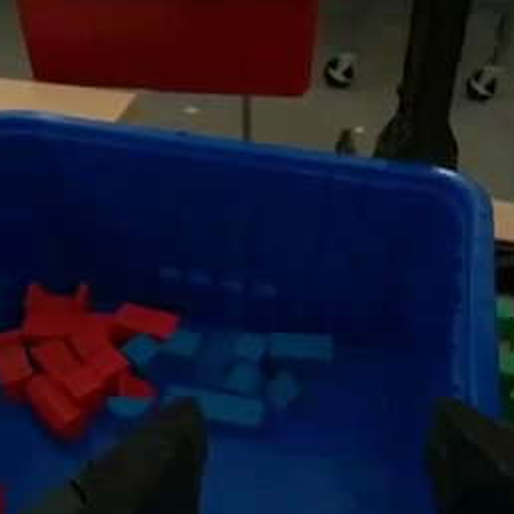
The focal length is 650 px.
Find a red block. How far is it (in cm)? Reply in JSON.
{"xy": [138, 319], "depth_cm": 62.0}
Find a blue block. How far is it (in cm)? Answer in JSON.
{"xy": [301, 347], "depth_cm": 60.2}
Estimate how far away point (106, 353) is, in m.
0.594
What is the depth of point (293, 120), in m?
2.447
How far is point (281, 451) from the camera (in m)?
0.555
